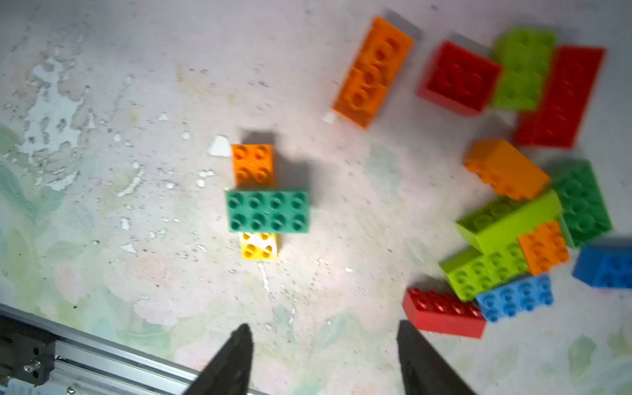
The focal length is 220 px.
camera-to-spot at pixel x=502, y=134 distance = 19.1 cm
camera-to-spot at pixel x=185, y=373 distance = 26.8 cm
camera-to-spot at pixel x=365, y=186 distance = 20.7 cm
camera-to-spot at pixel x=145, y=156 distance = 20.9 cm
